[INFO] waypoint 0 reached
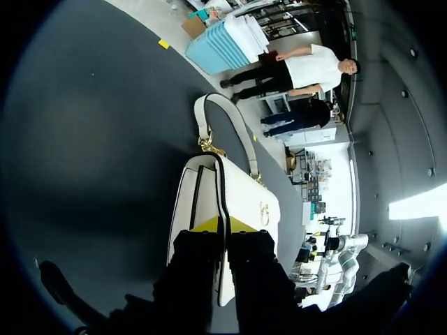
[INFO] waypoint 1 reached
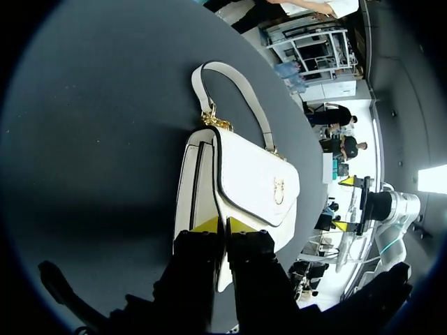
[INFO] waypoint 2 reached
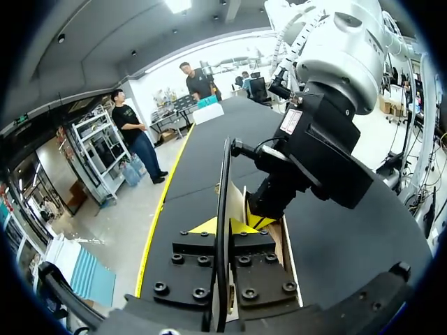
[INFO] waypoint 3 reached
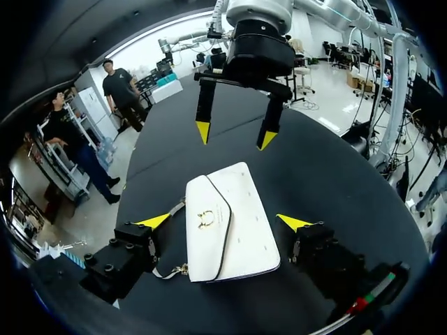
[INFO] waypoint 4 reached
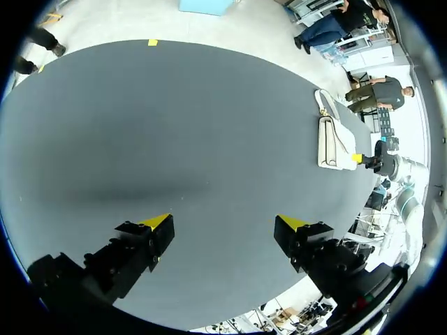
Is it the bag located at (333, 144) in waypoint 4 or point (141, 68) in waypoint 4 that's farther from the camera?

It would be the bag located at (333, 144) in waypoint 4.

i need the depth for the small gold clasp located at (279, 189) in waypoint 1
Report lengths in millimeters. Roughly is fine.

Its depth is about 171 mm.

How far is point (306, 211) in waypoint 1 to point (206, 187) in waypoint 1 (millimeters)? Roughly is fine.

approx 664 mm

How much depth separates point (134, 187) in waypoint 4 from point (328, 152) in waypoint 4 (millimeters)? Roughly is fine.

I'd say 148 mm.

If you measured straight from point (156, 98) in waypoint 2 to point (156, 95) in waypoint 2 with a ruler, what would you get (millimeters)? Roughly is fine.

Best guess: 119 mm.

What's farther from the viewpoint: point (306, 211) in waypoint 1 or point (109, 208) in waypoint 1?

Point (306, 211) in waypoint 1, I'd say.

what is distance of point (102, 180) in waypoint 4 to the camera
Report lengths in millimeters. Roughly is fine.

I'd estimate 153 mm.

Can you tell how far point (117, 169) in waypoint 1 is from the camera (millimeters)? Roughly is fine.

That's 96 mm.

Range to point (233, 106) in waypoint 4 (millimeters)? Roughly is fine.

Around 230 mm.

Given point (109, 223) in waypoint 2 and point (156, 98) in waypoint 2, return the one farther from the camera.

I think point (156, 98) in waypoint 2.

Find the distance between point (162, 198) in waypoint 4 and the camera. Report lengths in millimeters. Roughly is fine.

Roughly 192 mm.

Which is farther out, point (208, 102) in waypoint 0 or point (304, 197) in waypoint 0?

Point (304, 197) in waypoint 0 is the more distant one.

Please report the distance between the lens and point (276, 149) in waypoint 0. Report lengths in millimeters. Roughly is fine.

Estimated at 4277 mm.

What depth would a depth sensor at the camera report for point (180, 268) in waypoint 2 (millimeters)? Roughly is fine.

64 mm from the camera.

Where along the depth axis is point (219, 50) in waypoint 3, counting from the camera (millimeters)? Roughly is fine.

Roughly 3809 mm.

